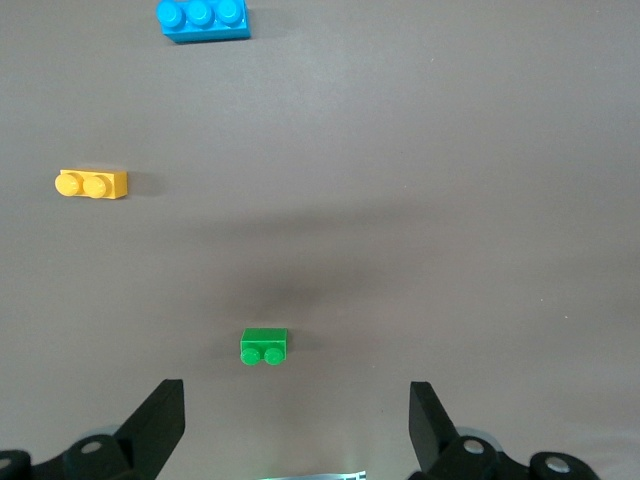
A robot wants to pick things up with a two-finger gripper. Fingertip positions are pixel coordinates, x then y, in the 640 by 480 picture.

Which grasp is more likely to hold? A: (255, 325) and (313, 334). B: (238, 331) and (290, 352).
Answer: B

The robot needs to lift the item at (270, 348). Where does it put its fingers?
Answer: [[234, 341], [293, 348]]

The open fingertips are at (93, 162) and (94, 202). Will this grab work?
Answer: Yes

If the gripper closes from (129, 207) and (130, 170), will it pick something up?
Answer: No

